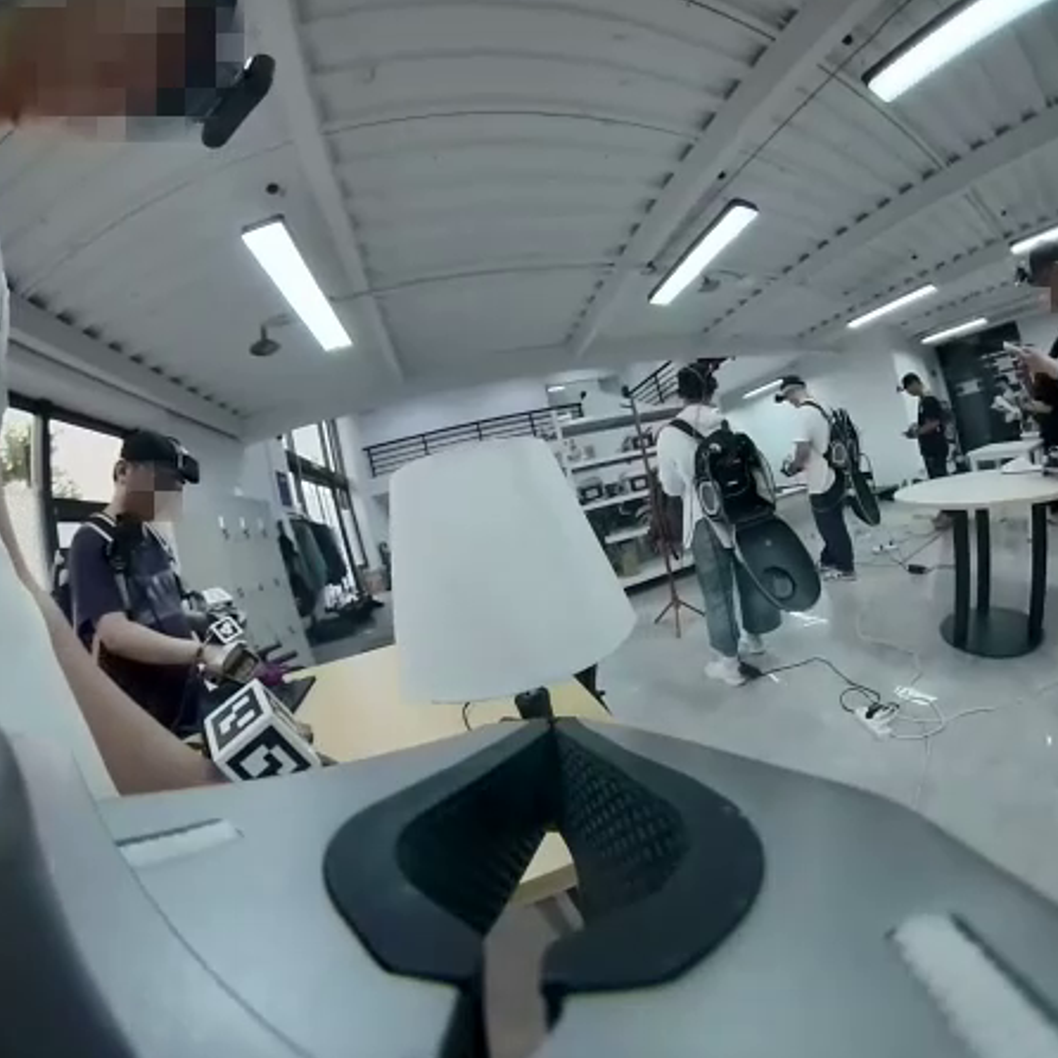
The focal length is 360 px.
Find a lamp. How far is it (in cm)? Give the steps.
Location: (480, 575)
Opposite edges: (464, 441), (530, 689)
Apparent size = sqrt((530 - 464)^2 + (689 - 441)^2) = 257 px
True size ≈ 17.3 cm
Depth = focal length * true size / apparent size = 360 * 17.3 / 257 = 24.2 cm
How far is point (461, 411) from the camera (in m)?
4.207
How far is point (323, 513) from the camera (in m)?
4.285
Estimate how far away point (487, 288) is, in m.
2.479
